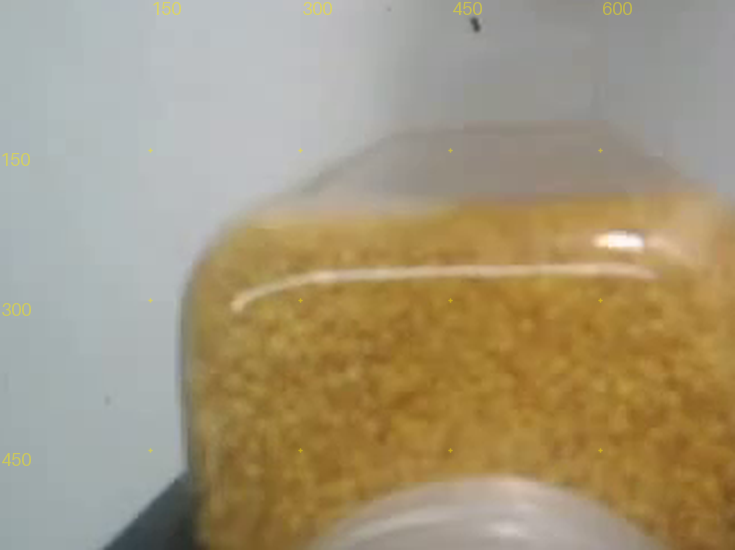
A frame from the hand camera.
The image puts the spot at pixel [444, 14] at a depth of twenty-two centimetres.
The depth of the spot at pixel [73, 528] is twenty-five centimetres.
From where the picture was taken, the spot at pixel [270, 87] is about twenty-three centimetres away.
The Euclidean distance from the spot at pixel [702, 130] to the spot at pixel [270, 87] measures nine centimetres.
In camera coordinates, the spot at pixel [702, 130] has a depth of twenty-two centimetres.
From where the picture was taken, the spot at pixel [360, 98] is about twenty-three centimetres away.
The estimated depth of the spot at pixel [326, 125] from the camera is twenty-three centimetres.
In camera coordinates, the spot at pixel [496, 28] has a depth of twenty-two centimetres.
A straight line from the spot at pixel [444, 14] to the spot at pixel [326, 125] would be three centimetres long.
